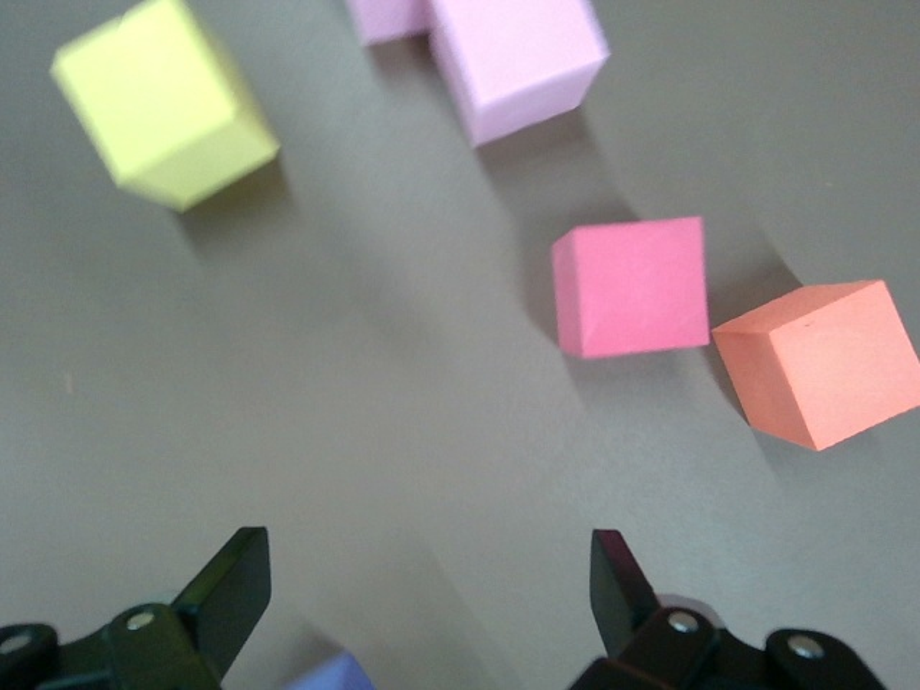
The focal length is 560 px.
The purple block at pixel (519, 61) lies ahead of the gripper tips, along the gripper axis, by 101 mm.
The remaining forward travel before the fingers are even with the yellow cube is 98 mm.
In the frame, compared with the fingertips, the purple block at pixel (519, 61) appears higher.
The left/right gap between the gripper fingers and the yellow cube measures 124 mm left.
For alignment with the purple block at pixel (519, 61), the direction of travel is right.
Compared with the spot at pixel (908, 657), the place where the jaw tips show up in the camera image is higher.
